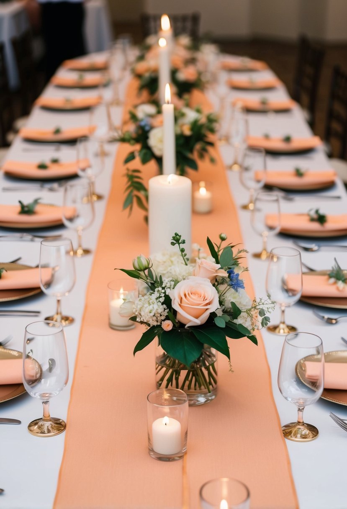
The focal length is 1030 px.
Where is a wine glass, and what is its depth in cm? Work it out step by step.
Pixel: (45, 371)
Edge pixels: (44, 322), (46, 435)
Span in the image = sqrt((46 - 44)^2 + (435 - 322)^2) = 113 px
Physical span: about 17.5 cm
Distance from the camera = focal length * physical span / span in the image = 1030 * 17.5 / 113 = 159.5 cm
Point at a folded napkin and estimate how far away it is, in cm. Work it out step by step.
Pixel: (297, 181)
Edge pixels: (255, 177), (335, 178)
Span in the image = sqrt((335 - 255)^2 + (178 - 177)^2) = 80 px
Physical span: about 22.2 cm
Distance from the camera = focal length * physical span / span in the image = 1030 * 22.2 / 80 = 285.8 cm
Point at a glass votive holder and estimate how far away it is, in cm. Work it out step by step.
Pixel: (167, 424)
Edge pixels: (167, 389), (167, 461)
Span in the image = 461 - 389 = 72 px
Physical span: about 11.0 cm
Distance from the camera = focal length * physical span / span in the image = 1030 * 11.0 / 72 = 157.4 cm
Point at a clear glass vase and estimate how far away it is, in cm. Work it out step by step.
Pixel: (190, 376)
Edge pixels: (155, 366), (217, 383)
Span in the image = sqrt((217 - 155)^2 + (383 - 366)^2) = 64 px
Physical span: about 10.6 cm
Distance from the camera = focal length * physical span / span in the image = 1030 * 10.6 / 64 = 170.6 cm
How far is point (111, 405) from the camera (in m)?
1.740
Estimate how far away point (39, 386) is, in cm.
159.4
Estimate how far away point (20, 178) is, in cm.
293.3
